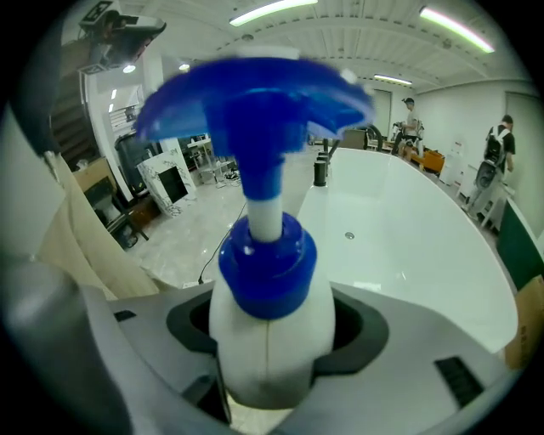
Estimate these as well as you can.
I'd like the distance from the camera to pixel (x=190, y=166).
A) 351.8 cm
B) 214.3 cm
B
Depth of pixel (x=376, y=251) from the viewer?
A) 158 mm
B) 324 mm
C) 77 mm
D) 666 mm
D
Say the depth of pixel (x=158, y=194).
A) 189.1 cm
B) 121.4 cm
B
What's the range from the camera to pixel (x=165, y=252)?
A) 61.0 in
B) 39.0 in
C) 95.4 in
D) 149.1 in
B
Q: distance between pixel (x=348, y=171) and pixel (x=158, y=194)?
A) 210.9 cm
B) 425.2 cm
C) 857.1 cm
A
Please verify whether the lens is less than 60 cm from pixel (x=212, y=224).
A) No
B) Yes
A
